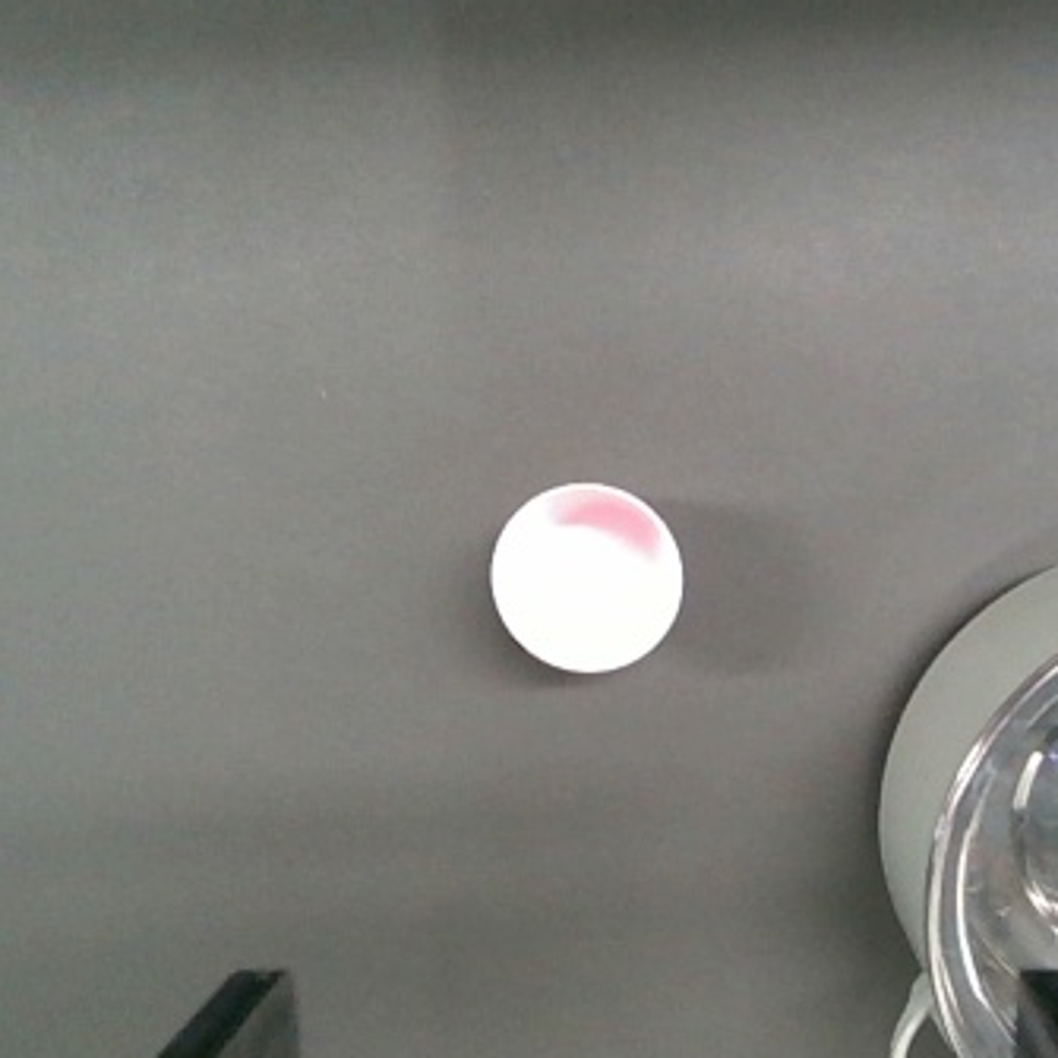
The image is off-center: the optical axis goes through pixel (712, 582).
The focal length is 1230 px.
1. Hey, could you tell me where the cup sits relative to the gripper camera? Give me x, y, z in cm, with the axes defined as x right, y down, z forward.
(-5.6, -0.1, 53.8)
